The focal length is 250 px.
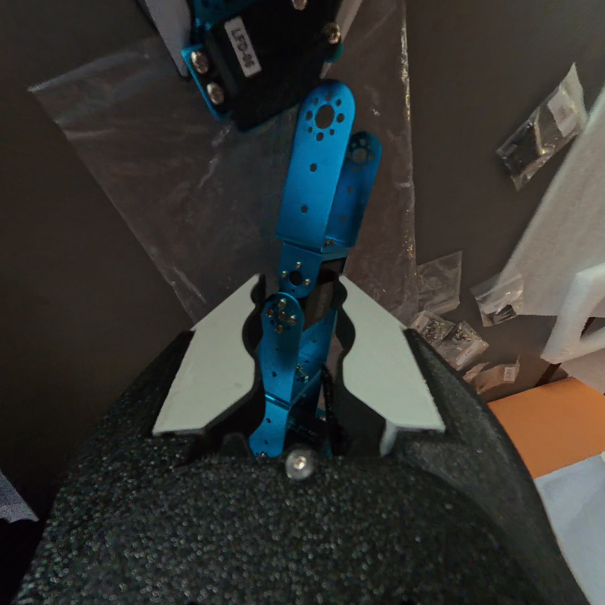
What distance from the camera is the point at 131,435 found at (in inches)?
2.38

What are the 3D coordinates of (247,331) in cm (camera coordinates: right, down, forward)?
(-2.0, 1.1, 9.5)

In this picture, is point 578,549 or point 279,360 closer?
point 279,360

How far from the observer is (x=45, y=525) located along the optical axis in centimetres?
22.6

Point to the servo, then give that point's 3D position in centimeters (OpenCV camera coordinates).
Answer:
(262,55), at (-1.4, -8.6, 8.9)

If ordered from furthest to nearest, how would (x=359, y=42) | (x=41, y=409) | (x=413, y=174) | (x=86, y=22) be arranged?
(x=41, y=409) → (x=413, y=174) → (x=359, y=42) → (x=86, y=22)

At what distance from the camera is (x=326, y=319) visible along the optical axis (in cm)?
15.5

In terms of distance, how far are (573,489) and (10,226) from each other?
0.68m

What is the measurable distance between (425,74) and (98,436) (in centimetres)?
21.7

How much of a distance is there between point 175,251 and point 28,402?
162 mm

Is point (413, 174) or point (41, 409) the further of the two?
point (41, 409)

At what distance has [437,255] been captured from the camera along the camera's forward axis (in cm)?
20.6

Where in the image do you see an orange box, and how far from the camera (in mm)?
(540, 422), 303 mm

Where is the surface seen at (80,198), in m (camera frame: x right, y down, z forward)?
(-0.119, -0.056, 0.136)

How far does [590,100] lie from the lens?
17.2cm

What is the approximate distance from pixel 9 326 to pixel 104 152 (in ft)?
0.41

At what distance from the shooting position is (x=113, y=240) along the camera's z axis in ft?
0.49

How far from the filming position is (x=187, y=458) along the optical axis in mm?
56

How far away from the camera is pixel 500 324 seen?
0.870 feet
